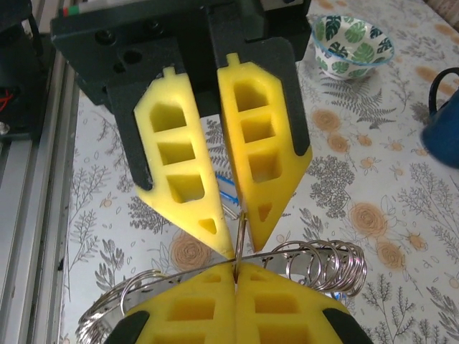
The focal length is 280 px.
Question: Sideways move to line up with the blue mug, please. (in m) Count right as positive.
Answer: 0.263

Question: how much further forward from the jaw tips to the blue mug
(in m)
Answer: 0.263

